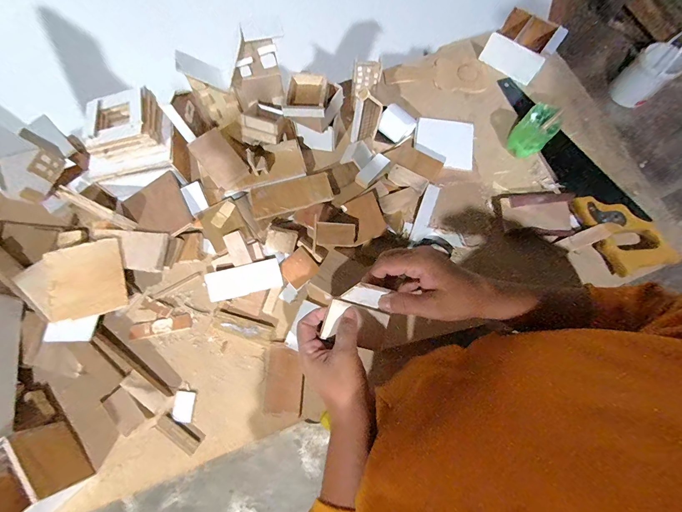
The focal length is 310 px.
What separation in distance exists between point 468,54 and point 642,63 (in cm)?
214.2

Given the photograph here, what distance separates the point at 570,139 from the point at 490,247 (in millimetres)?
268

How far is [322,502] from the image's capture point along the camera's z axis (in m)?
0.30

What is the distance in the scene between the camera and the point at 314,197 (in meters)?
0.50

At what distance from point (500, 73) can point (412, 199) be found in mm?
340

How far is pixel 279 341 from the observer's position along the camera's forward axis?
0.46 metres

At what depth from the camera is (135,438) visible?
0.41 m

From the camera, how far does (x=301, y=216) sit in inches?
19.19

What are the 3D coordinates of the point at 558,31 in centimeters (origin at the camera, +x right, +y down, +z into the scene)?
(40.7, -42.0, 57.1)

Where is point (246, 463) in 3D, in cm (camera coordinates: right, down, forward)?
(-36.6, 80.6, 119.0)

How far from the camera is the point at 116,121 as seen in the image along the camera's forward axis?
503mm

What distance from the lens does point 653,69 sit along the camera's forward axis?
181.5 centimetres

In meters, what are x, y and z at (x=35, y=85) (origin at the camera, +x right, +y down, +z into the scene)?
(-0.766, -0.427, 0.765)

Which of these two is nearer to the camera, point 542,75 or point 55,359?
point 55,359

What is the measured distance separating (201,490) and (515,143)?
148.0cm

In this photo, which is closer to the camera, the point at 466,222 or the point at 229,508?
the point at 466,222

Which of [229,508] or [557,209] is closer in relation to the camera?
[557,209]

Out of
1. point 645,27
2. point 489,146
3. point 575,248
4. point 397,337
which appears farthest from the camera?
point 645,27

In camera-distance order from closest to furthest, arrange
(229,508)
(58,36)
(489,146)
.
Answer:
(489,146) → (58,36) → (229,508)

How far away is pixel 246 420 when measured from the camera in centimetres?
43.0

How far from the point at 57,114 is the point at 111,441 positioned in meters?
0.85

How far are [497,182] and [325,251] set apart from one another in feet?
1.05

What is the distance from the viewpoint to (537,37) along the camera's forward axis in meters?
0.60
